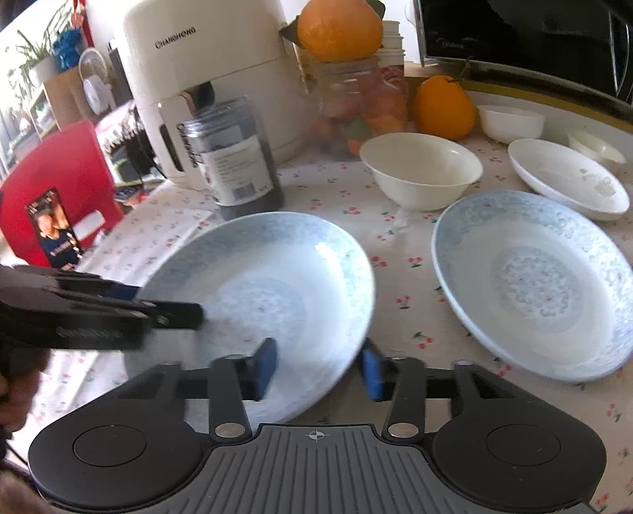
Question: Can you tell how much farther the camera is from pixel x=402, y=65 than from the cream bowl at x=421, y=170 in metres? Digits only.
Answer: 0.07

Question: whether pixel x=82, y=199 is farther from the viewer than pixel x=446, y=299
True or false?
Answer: True.

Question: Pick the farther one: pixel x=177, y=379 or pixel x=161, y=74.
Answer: pixel x=161, y=74

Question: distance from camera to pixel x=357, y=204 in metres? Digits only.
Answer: 0.28

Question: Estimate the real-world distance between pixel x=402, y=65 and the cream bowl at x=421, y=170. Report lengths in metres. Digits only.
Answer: 0.22

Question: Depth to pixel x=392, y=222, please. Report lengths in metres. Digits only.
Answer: 0.25

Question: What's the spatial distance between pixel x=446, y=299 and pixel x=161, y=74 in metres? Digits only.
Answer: 0.38

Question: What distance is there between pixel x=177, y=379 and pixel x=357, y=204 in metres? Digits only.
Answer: 0.24

